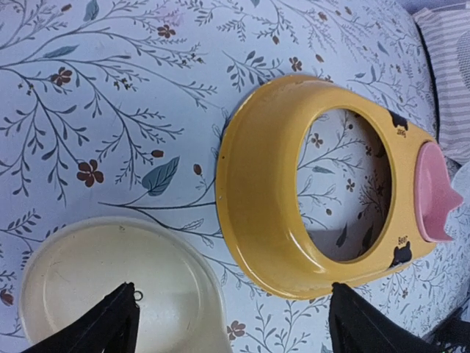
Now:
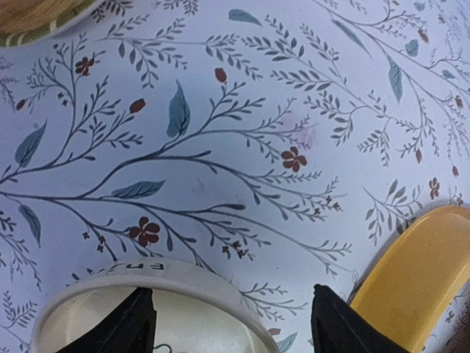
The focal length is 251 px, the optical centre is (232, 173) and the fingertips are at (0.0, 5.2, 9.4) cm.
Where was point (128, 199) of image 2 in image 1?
[53, 58]
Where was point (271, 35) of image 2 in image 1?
out of view
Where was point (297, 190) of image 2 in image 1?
[168, 48]
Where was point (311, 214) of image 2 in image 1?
[180, 63]
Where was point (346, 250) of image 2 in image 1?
[212, 91]
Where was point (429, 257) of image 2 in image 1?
[293, 99]
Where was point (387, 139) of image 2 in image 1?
[243, 25]
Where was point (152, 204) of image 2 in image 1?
[69, 58]
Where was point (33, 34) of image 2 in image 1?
out of view
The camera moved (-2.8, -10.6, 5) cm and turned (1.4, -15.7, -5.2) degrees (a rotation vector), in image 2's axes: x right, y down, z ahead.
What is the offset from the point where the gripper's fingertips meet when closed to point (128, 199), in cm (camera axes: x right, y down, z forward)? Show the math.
In image 1: (53, 58)
Lens distortion: too large to triangulate
Estimated depth ≈ 12.4 cm
Right of the camera ≈ -5.5 cm
Down from the camera ≈ 1.4 cm
Offset = (right, down, depth) - fingertips = (-5.5, 1.4, 12.4) - (0.0, 5.2, 9.4) = (-5.5, -3.8, 3.0) cm
Between the fingers? no
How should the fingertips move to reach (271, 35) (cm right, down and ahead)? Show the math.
In image 1: out of view, so can't triangulate
Estimated depth ≈ 14.5 cm
Right of the camera ≈ 2.5 cm
Down from the camera ≈ -8.9 cm
Offset = (right, down, depth) - fingertips = (2.5, -8.9, 14.5) - (0.0, 5.2, 9.4) = (2.5, -14.1, 5.1) cm
Between the fingers? no
